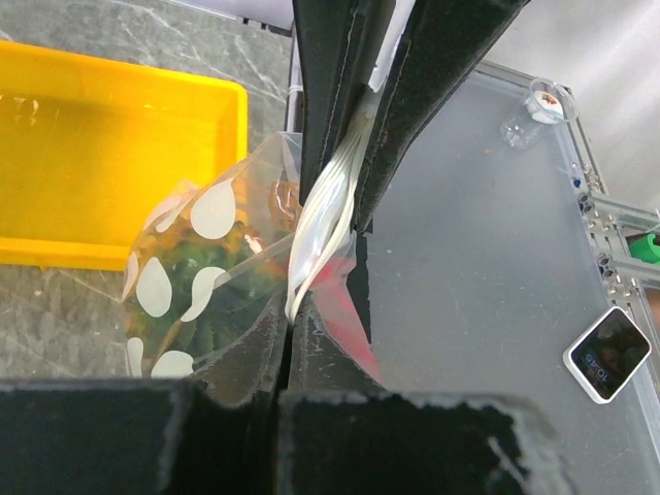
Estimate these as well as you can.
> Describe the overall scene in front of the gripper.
Dark gripper fingers are holding the bunched or folded edge of a clear plastic bag printed with white drop shapes. A yellow tray sits on a grey marbled surface to the left. On the right is a grey tabletop with a small white device with a dark screen and a clear plastic container near its metal-framed edge.
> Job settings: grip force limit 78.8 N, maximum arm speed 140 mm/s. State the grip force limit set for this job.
78.8 N
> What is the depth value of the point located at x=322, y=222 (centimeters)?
12
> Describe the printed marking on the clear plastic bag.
The bag is printed with white teardrop-like shapes.
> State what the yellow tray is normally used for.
Holding or carrying items.
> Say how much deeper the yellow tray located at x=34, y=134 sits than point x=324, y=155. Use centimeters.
37
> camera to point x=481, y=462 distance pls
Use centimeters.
3
